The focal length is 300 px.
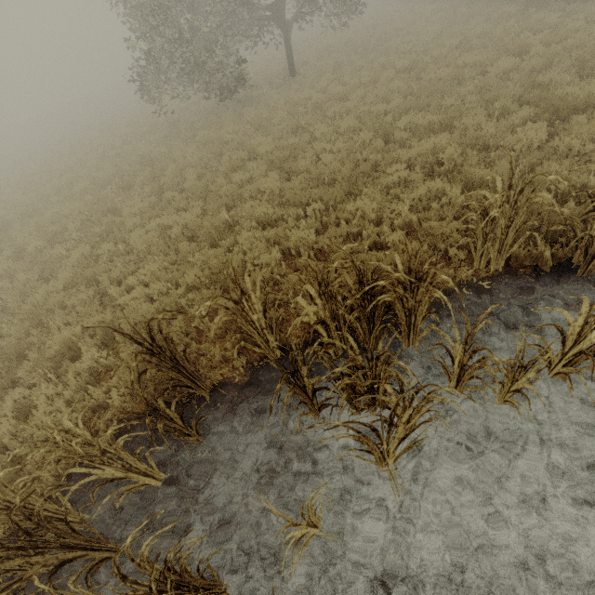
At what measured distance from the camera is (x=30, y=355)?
556 centimetres

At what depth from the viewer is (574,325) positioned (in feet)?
9.50

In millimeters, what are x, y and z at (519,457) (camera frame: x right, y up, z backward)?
(2364, -1710, -3172)

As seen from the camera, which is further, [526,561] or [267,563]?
[267,563]

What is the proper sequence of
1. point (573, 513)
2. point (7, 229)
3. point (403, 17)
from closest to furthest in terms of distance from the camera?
point (573, 513), point (7, 229), point (403, 17)

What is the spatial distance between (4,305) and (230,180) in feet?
24.0

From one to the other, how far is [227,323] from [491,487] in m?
4.06

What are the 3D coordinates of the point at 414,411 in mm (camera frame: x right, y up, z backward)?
(1177, -1149, -3002)

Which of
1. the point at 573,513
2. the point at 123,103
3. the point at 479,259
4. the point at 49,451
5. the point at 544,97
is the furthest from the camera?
the point at 123,103

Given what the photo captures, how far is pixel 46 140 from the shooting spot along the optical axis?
30906 millimetres

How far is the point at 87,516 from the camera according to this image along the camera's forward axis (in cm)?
391

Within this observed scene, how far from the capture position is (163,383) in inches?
161

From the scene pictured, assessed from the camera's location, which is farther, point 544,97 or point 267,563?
point 544,97

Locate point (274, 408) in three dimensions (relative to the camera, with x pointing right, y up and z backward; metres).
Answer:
(-0.32, -1.58, -4.22)

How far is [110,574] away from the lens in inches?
134

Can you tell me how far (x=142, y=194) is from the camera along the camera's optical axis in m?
11.1

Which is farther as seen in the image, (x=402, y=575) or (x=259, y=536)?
(x=259, y=536)

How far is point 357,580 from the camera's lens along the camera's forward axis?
9.45 ft

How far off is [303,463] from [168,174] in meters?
11.5

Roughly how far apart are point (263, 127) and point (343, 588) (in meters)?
13.8
